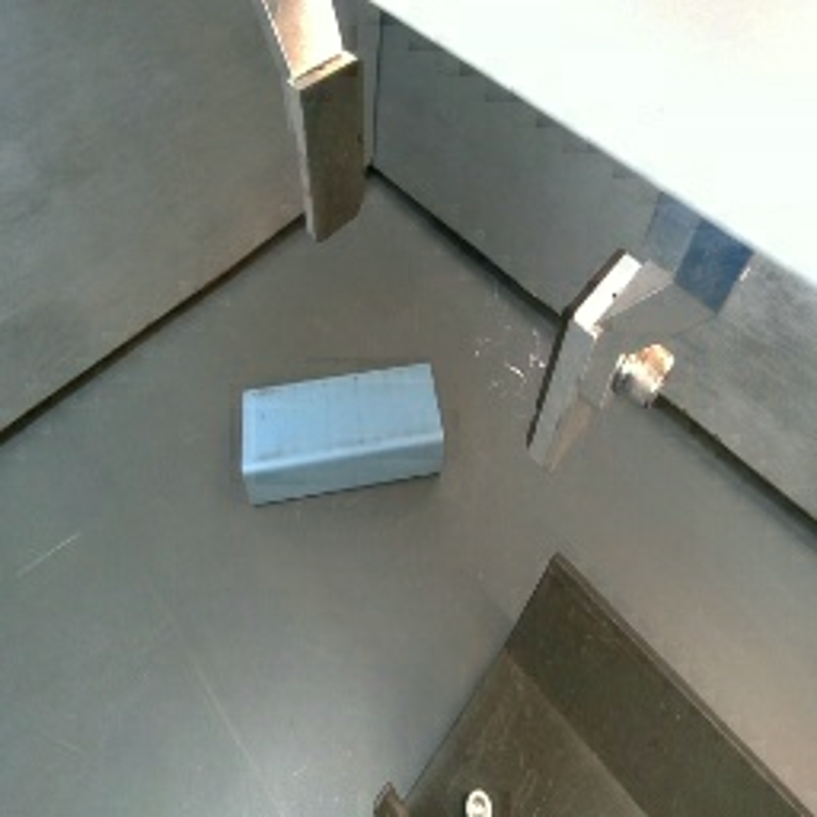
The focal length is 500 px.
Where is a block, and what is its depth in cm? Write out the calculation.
Location: (307, 438)
Opposite edges: (245, 448), (437, 417)
Span in pixels = √((437 − 245)² + (448 − 417)²) = 194 px
Actual span ≈ 9.6 cm
Depth = focal length × actual span / span in pixels = 500 × 9.6 / 194 = 24.7 cm
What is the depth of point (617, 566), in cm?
24.6
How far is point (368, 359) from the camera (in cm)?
30.8
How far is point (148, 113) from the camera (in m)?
0.30
